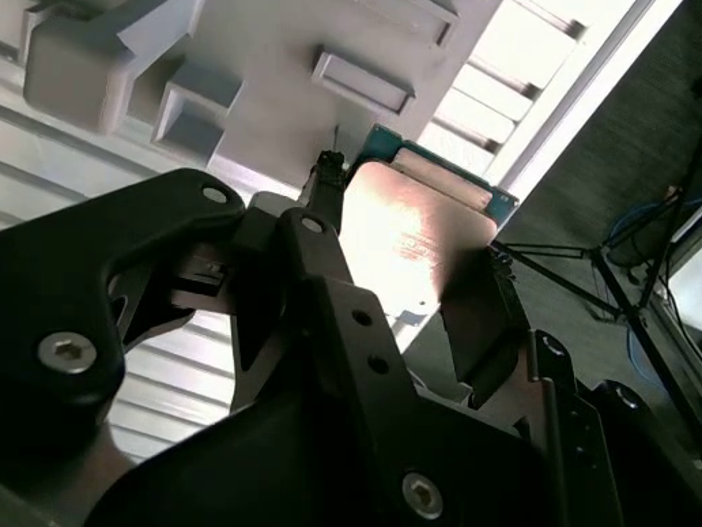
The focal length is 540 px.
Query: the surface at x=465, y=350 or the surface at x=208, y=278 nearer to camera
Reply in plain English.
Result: When the surface at x=465, y=350 and the surface at x=208, y=278 are compared by distance to the camera, the closer is the surface at x=208, y=278.
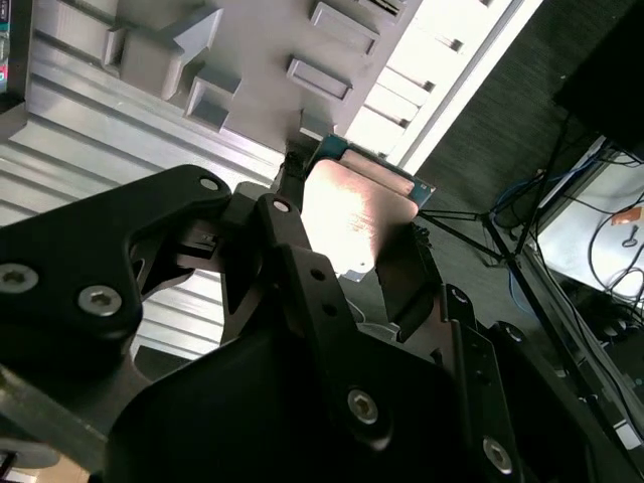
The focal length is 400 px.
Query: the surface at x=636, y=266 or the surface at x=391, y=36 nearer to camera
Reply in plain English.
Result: When the surface at x=636, y=266 and the surface at x=391, y=36 are compared by distance to the camera, the closer is the surface at x=391, y=36.
